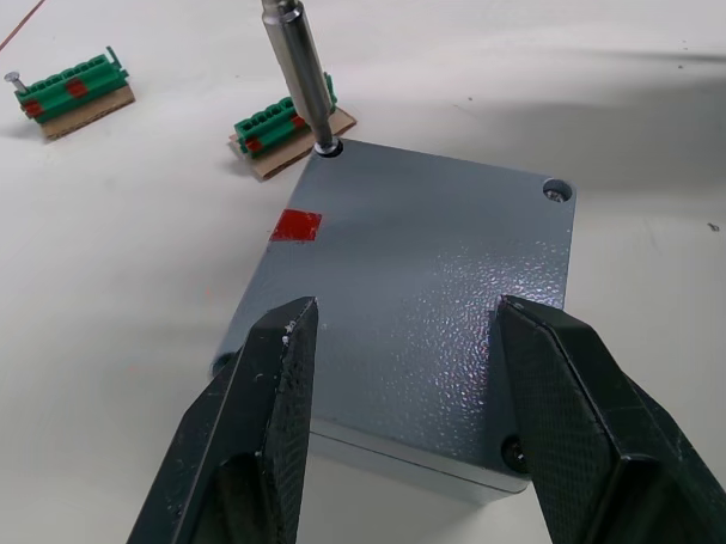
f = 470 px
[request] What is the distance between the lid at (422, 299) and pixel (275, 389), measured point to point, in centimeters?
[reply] Best guess: 5.0 centimeters.
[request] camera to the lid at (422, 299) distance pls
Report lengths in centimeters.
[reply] It's about 10.6 centimeters away.
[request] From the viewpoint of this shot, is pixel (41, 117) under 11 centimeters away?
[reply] No.
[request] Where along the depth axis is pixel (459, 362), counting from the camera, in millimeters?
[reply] Looks like 98 millimeters.
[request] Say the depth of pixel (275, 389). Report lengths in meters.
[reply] Pixel (275, 389) sits about 0.064 meters away.
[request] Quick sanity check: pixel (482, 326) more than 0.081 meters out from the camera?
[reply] Yes.
